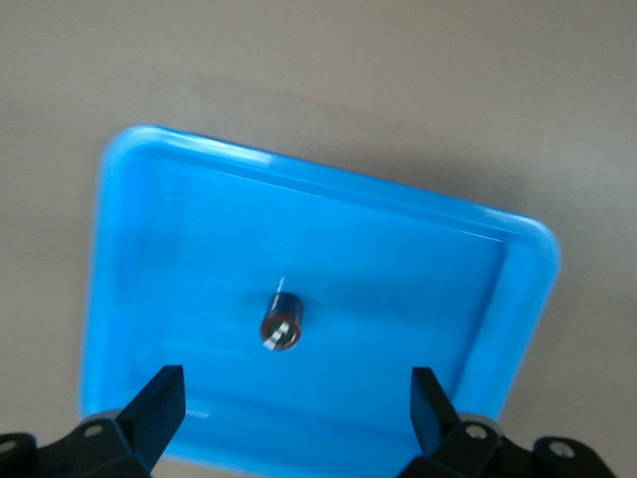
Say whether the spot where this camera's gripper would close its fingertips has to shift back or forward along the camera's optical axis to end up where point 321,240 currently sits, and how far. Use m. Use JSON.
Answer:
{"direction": "forward", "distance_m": 0.141}

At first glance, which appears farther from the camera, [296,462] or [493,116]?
[296,462]

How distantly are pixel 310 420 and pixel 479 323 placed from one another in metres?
0.171

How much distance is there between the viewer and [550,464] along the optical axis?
9.0 cm

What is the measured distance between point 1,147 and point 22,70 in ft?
0.198

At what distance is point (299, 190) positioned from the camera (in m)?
0.295

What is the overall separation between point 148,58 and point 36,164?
0.396 ft

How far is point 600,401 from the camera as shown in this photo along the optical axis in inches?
13.42

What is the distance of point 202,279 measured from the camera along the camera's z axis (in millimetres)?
314

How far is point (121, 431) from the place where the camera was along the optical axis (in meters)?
0.109

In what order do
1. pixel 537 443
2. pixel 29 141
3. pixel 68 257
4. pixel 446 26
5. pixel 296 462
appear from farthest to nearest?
1. pixel 296 462
2. pixel 68 257
3. pixel 29 141
4. pixel 446 26
5. pixel 537 443

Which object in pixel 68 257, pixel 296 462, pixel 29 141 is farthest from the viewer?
pixel 296 462

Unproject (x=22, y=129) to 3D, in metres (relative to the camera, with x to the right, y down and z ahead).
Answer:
(-0.224, -0.085, 0.286)

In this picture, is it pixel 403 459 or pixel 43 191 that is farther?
pixel 403 459

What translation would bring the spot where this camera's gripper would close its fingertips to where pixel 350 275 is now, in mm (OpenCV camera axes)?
(34, -36, 148)

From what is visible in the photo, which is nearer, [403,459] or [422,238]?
[422,238]

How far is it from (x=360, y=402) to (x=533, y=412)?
0.514ft

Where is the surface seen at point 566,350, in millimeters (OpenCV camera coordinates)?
(211, 92, 329)

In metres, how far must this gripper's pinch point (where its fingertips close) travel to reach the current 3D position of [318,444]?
0.218

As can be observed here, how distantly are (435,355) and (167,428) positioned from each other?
9.79 inches

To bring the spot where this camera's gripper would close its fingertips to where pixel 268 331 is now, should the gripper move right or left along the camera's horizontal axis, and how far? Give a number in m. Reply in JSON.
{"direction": "left", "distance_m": 0.028}

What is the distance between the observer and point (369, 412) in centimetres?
34.3

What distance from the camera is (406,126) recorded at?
0.935 ft

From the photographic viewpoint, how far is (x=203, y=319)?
0.322 m

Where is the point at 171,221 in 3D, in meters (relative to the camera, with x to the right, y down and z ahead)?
(-0.118, -0.017, 0.302)

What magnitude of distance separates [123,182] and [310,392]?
0.747ft

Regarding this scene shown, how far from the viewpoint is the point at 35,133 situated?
28.7 cm
